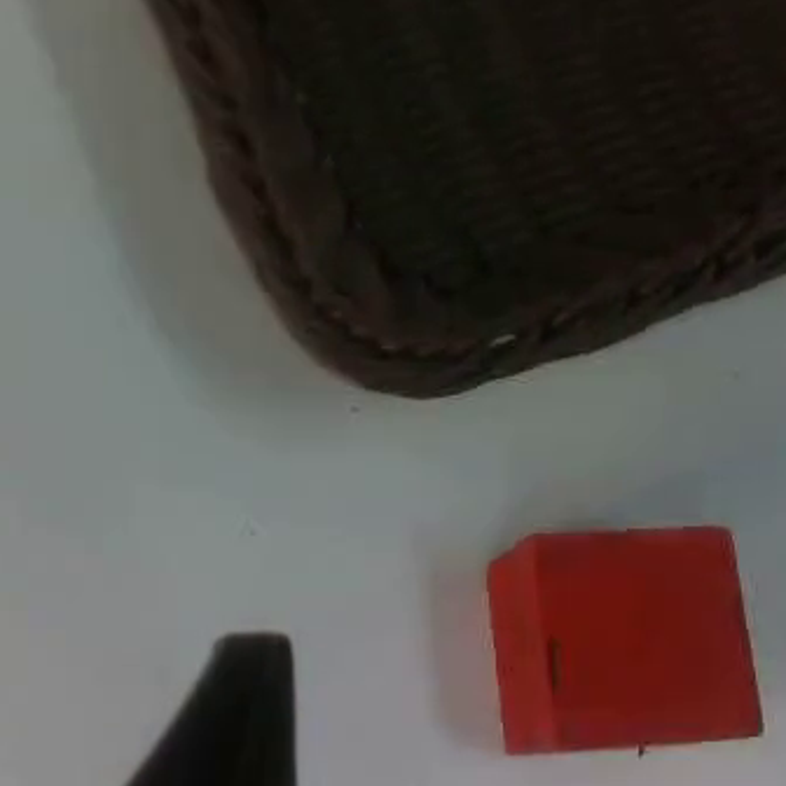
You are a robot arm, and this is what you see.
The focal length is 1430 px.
- I'm about to grab the red cube at (625, 639). How wide is it?
- 6.4 cm
- I'd like the distance from the camera to the red cube at (625, 639).
- 33.1 cm
